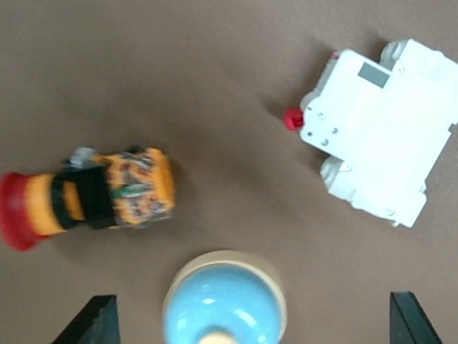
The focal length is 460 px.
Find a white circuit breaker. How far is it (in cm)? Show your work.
Position in the image: (383, 116)
Edge pixels: (335, 195), (421, 44)
Size in the image = sqrt((421 - 335)^2 + (195 - 44)^2) = 174 px
Actual size: about 7.6 cm
Distance = focal length * actual size / size in the image = 460 * 7.6 / 174 = 20.1 cm
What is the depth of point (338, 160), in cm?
21.4
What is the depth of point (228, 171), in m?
0.240
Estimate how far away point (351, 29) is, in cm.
23.1
